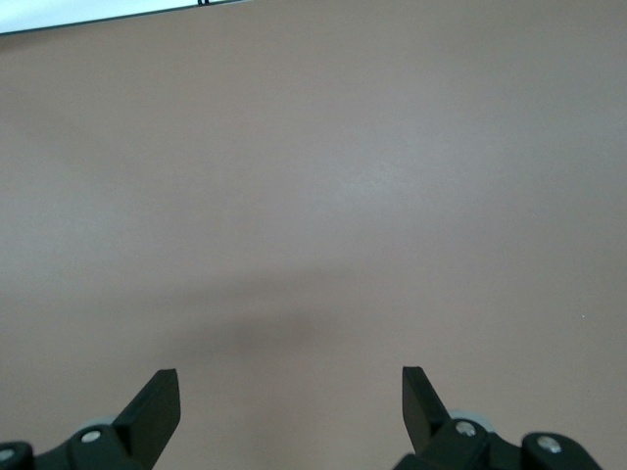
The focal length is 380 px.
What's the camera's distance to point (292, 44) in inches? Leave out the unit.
24.1

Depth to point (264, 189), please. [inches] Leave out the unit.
24.7

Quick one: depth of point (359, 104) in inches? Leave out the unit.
24.1

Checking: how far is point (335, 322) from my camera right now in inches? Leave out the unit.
25.0

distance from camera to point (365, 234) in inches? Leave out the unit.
24.6

